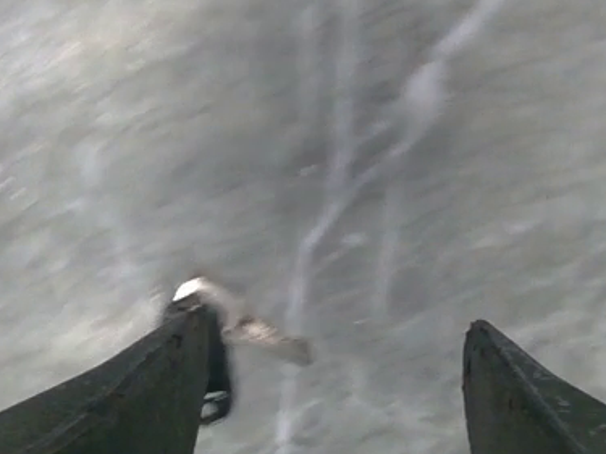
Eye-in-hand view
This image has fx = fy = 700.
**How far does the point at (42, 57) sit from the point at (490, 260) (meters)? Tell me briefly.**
Just about 0.163 meters.

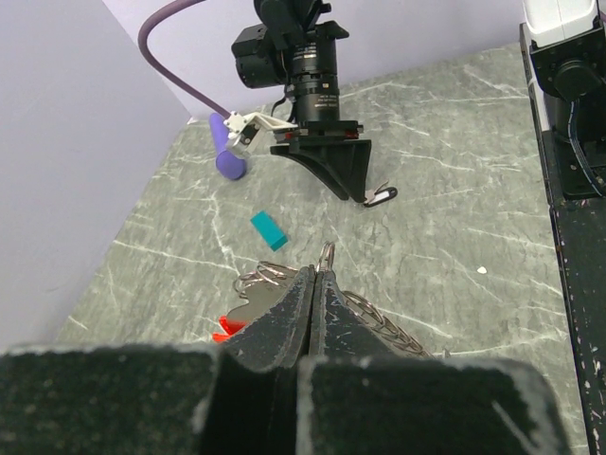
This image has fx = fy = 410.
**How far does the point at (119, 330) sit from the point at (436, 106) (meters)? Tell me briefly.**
Just about 0.578 meters.

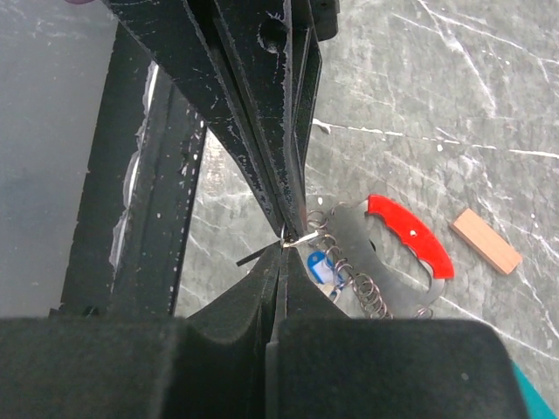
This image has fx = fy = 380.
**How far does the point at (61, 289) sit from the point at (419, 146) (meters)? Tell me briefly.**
Just about 0.410 meters.

